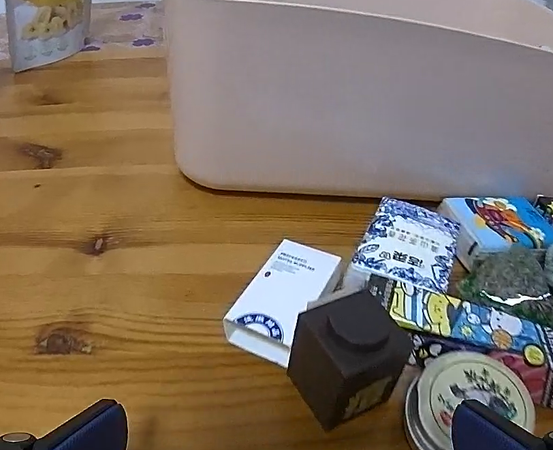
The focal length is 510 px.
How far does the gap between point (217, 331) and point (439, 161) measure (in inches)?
6.26

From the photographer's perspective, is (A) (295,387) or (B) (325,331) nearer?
(B) (325,331)

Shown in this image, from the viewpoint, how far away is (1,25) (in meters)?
0.558

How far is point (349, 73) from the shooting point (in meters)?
0.240

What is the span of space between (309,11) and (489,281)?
15.1 cm

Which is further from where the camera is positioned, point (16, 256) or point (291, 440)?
point (16, 256)

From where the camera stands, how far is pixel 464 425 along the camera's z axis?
0.411 ft

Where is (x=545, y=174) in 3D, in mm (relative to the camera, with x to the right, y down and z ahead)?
(174, -37, 296)

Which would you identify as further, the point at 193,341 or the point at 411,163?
the point at 411,163

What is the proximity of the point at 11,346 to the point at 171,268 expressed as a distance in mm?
88

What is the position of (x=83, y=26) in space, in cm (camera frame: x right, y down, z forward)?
(-19.8, -20.9, 47.2)

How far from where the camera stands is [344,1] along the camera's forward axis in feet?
1.331

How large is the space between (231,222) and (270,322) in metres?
0.085

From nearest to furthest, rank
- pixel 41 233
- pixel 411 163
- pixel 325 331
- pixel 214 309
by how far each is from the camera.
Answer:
pixel 325 331, pixel 214 309, pixel 41 233, pixel 411 163

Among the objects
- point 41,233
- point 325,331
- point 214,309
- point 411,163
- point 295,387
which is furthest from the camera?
point 411,163

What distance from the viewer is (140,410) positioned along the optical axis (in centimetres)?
18.6

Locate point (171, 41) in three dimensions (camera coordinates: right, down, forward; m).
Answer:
(-0.053, -0.094, 0.242)

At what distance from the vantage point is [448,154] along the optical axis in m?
0.279

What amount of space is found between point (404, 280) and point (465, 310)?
3.1cm

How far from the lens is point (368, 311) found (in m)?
0.180

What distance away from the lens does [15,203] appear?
0.914 feet

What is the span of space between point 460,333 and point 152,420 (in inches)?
5.21

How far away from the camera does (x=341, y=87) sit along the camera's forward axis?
246mm
